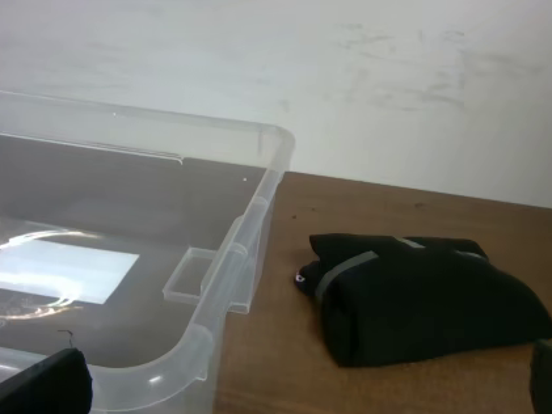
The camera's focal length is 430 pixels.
For the fingertips to be even with the container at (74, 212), the arm must advance 316mm.
To line the gripper up with the container, it needs to move 222mm to the left.
